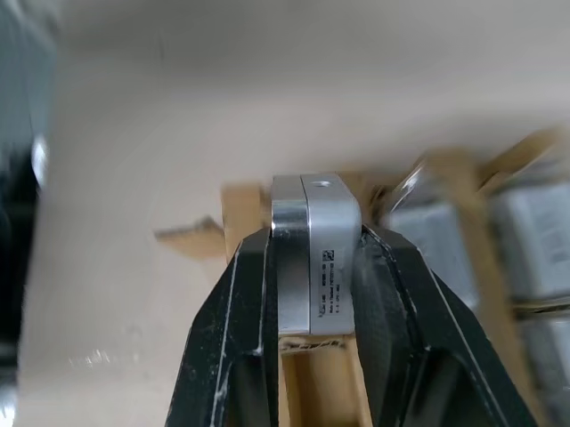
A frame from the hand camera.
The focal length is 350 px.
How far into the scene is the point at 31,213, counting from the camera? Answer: 7.8 inches.
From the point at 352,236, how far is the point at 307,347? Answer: 2.1 inches.
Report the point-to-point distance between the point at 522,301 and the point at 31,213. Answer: 9.5 inches.
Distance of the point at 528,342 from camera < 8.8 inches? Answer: Yes.
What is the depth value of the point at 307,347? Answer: 4.8 inches.
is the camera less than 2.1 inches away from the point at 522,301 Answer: No.
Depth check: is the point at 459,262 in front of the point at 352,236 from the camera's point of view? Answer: No.
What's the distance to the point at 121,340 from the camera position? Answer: 6.9 inches.
